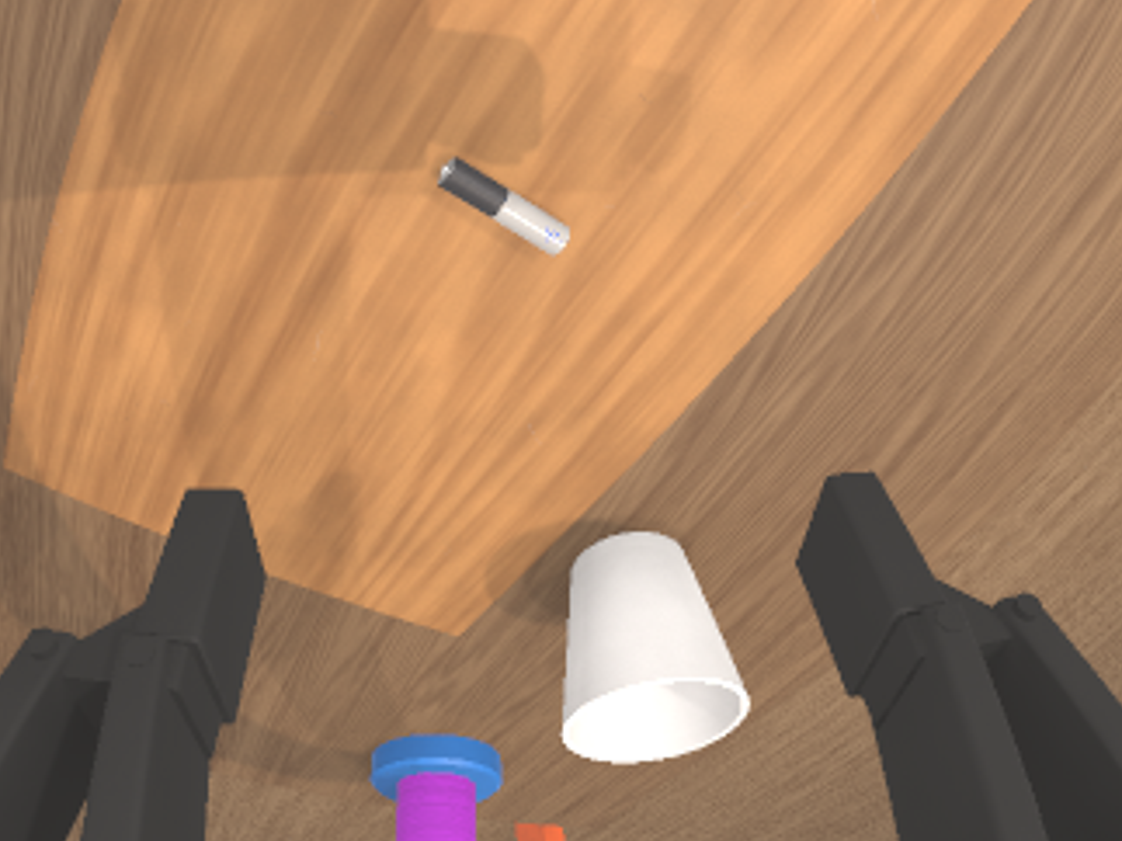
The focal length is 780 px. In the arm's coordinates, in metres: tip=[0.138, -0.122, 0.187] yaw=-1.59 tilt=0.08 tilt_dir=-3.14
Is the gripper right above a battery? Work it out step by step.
Battery: pixel (501, 206)
Where the gripper would land: (500, 174)
Error right in the image ≈ -0.001 m
Error up in the image ≈ -0.006 m
Image right, in the arm's axes = (cos(yaw), sin(yaw)) = (cos(-1.59), sin(-1.59)) = (-0.019, -1.000)
Image up, in the arm's axes = (-sin(yaw), cos(yaw)) = (1.000, -0.019)
Move = error right × image right + error up × image up = -0.001 × (-0.019, -1.000) + (-0.006) × (1.000, -0.019) = (-0.006, 0.001) m
Target = tip + move = (0.138, -0.122) + (-0.006, 0.001) = (0.132, -0.121) m
Length of the move = √((-0.006)² + 0.001²) = 0.006 m
Lined up (within 0.02 m)? 0.006 < 0.02, so yes
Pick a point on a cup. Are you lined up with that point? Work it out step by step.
Cup: pixel (637, 644)
Where the gripper would land: (500, 174)
Error right in the image ≈ 0.053 m
Error up in the image ≈ -0.164 m
Image right, in the arm's axes = (cos(yaw), sin(yaw)) = (cos(-1.59), sin(-1.59)) = (-0.019, -1.000)
Image up, in the arm's axes = (-sin(yaw), cos(yaw)) = (1.000, -0.019)
Move = error right × image right + error up × image up = 0.053 × (-0.019, -1.000) + (-0.164) × (1.000, -0.019) = (-0.165, -0.050) m
Target = tip + move = (0.138, -0.122) + (-0.165, -0.050) = (-0.027, -0.172) m
Length of the move = √((-0.165)² + (-0.050)²) = 0.172 m
Lined up (within 0.02 m)? 0.172 ≥ 0.02, so no
